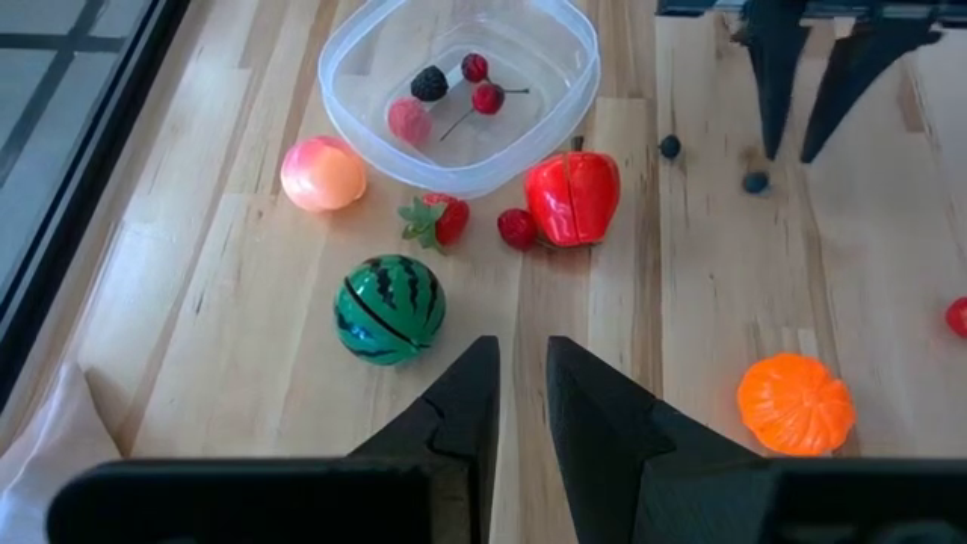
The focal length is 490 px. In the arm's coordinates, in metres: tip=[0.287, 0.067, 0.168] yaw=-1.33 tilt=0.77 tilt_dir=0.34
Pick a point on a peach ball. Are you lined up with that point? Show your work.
Peach ball: at (322, 173)
Spot straight below the gripper: (538, 440)
Error right in the image ≈ -0.128 m
Error up in the image ≈ 0.159 m
Image right, in the arm's axes = (cos(yaw), sin(yaw)) = (cos(-1.33), sin(-1.33)) = (0.238, -0.971)
Image up, in the arm's axes = (-sin(yaw), cos(yaw)) = (0.971, 0.238)
Move = error right * image right + error up * image up = -0.128 * (0.238, -0.971) + 0.159 * (0.971, 0.238) = (0.124, 0.162) m
Goal = tip + move = (0.287, 0.067) + (0.124, 0.162) = (0.411, 0.229) m
Distance to move = sqrt(0.124^2 + 0.162^2) = 0.204 m
Lined up (within 0.02 m)? 0.204 >= 0.02, so no
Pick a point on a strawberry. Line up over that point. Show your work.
Strawberry: at (438, 222)
Spot straight below the gripper: (538, 440)
Error right in the image ≈ -0.055 m
Error up in the image ≈ 0.128 m
Image right, in the arm's axes = (cos(yaw), sin(yaw)) = (cos(-1.33), sin(-1.33)) = (0.238, -0.971)
Image up, in the arm's axes = (-sin(yaw), cos(yaw)) = (0.971, 0.238)
Move = error right * image right + error up * image up = -0.055 * (0.238, -0.971) + 0.128 * (0.971, 0.238) = (0.111, 0.084) m
Goal = tip + move = (0.287, 0.067) + (0.111, 0.084) = (0.398, 0.151) m
Distance to move = sqrt(0.111^2 + 0.084^2) = 0.139 m
Lined up before the move (within 0.02 m)? 0.139 >= 0.02, so no
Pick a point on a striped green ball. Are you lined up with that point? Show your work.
Striped green ball: at (390, 309)
Spot straight below the gripper: (538, 440)
Error right in the image ≈ -0.072 m
Error up in the image ≈ 0.060 m
Image right, in the arm's axes = (cos(yaw), sin(yaw)) = (cos(-1.33), sin(-1.33)) = (0.238, -0.971)
Image up, in the arm's axes = (-sin(yaw), cos(yaw)) = (0.971, 0.238)
Move = error right * image right + error up * image up = -0.072 * (0.238, -0.971) + 0.060 * (0.971, 0.238) = (0.041, 0.084) m
Goal = tip + move = (0.287, 0.067) + (0.041, 0.084) = (0.328, 0.151) m
Distance to move = sqrt(0.041^2 + 0.084^2) = 0.093 m
Lined up (within 0.02 m)? 0.093 >= 0.02, so no
